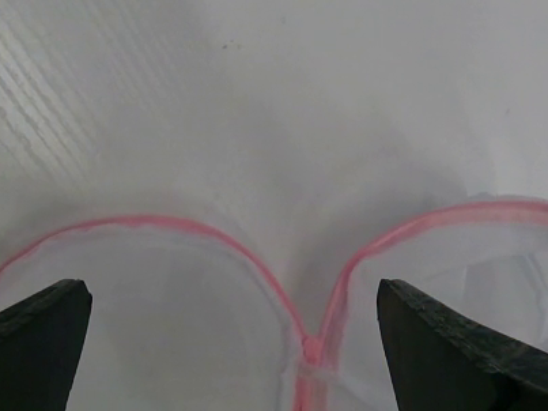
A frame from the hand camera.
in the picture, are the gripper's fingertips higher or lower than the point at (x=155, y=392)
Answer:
higher
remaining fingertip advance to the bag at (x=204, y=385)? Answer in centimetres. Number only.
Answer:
2.3
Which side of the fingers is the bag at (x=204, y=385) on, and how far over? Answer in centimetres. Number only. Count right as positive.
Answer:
-1.7
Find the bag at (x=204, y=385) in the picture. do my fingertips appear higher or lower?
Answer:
higher
